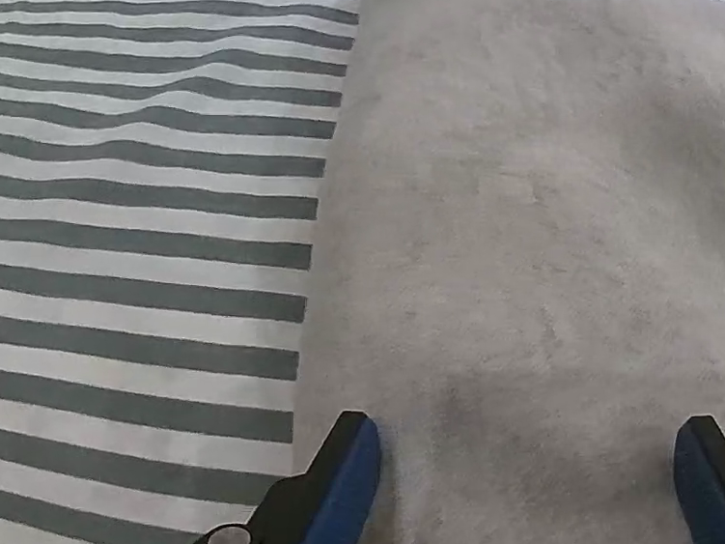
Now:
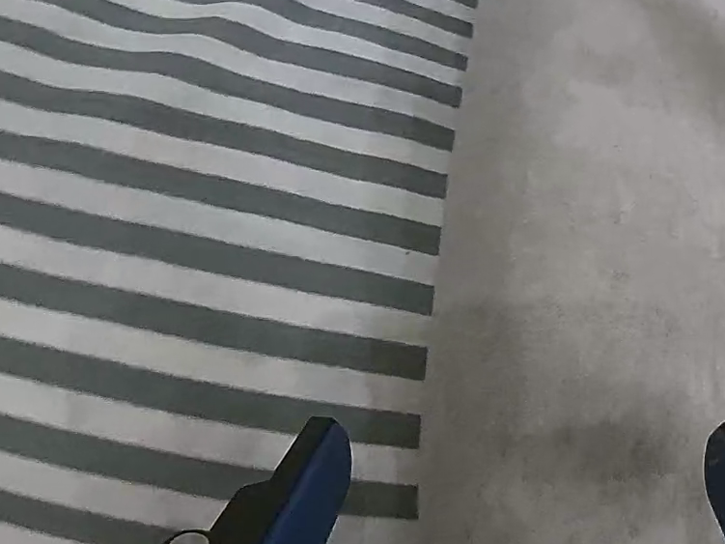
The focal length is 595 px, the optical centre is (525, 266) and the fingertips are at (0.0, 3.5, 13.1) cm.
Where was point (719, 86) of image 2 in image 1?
[592, 65]
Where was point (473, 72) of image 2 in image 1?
[345, 114]
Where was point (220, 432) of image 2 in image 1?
[143, 433]
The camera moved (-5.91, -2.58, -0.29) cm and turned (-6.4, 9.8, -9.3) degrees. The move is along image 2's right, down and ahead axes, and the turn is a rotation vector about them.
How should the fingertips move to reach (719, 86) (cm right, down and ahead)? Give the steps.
Match in image 1: (592, 65)
Lens distortion: large, but it has little effect on this depth
With the camera's turn undone = (592, 65) rotated by (6.4, -9.8, 9.3) degrees = (529, -4)
Disparity in x = 529 − 719 = -190 px
Pixels from centre = 529 − 525 = 4 px
Depth = (focal length × move right − pixels from centre × move ahead) / disparity = (595 × (-5.91) − 4 × (-0.29)) / (-190) = (-3516.45 − (-1.16)) / (-190) = -3515.29 / (-190) = 18.5 cm
Right of the camera ≈ 6.5 cm
Down from the camera ≈ -6.0 cm
Offset = (right, down, depth) − fingertips = (6.5, -6.0, 18.5) − (0.0, 3.5, 13.1) = (6.5, -9.5, 5.4) cm
Between the fingers? no
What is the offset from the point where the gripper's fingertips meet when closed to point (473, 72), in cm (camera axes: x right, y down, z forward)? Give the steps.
Match in image 1: (345, 114)
Lens distortion: small
With the camera's turn undone = (345, 114) rotated by (6.4, -9.8, 9.3) degrees = (254, -12)
Disparity in x = 254 − 473 = -219 px
Pixels from centre = 254 − 525 = -271 px
Depth = (focal length × move right − pixels from centre × move ahead) / disparity = (595 × (-5.91) − (-271) × (-0.29)) / (-219) = (-3516.45 − 78.59) / (-219) = -3595.04 / (-219) = 16.4 cm
Right of the camera ≈ -1.5 cm
Down from the camera ≈ -5.5 cm
Offset = (right, down, depth) − fingertips = (-1.5, -5.5, 16.4) − (0.0, 3.5, 13.1) = (-1.5, -9.0, 3.3) cm
Between the fingers? no
